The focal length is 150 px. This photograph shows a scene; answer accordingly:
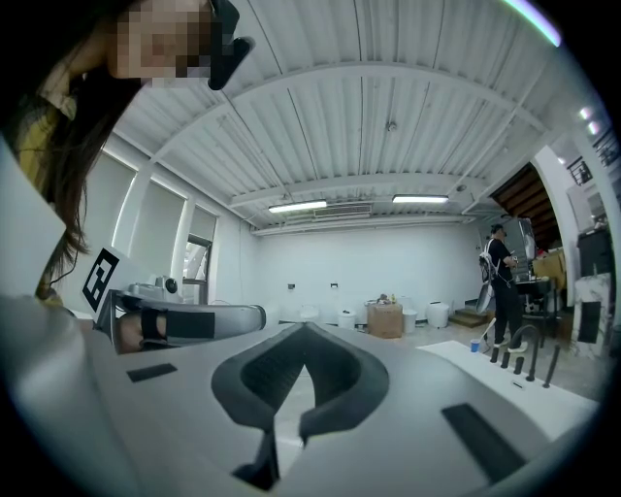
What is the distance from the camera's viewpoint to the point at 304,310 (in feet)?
10.596

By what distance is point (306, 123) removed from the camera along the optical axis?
1.390m

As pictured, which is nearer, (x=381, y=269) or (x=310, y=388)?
(x=310, y=388)

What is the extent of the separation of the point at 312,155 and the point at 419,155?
5.330 feet

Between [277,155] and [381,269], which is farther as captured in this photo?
[381,269]

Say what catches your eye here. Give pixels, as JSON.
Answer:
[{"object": "person", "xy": [500, 281]}]

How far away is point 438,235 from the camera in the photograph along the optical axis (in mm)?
3130

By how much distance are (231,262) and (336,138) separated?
10.475 feet

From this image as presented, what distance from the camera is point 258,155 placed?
1.840m

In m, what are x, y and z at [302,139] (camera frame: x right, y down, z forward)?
(-0.054, -1.478, 1.616)

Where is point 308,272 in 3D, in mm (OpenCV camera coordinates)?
(43, 495, 3838)

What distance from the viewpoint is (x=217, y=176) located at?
216.1cm

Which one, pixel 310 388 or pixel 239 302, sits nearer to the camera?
pixel 310 388

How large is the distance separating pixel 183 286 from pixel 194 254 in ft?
2.315

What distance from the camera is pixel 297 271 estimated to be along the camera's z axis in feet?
12.843

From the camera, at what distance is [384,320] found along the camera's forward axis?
2435 mm

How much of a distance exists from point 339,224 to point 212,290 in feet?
10.385

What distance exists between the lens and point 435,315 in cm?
248.1
